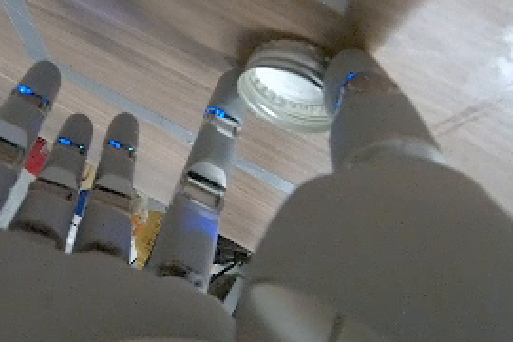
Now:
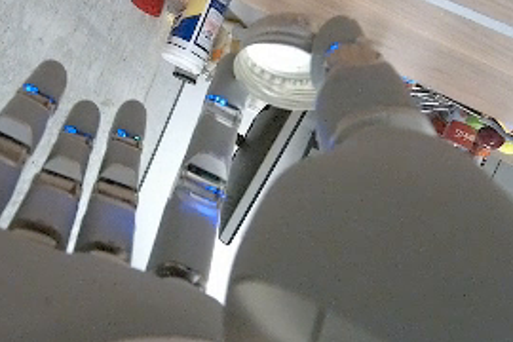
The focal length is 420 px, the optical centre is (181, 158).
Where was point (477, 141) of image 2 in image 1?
out of view
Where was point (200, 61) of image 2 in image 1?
hidden
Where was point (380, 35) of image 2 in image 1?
hidden
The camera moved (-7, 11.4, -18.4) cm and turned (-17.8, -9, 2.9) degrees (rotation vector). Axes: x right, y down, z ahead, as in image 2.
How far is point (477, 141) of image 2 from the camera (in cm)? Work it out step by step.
Match in image 1: out of view, so can't triangulate
Depth ≈ 96.6 cm
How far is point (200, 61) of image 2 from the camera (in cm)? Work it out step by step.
Match in image 1: hidden, so can't triangulate
Depth ≈ 100.6 cm
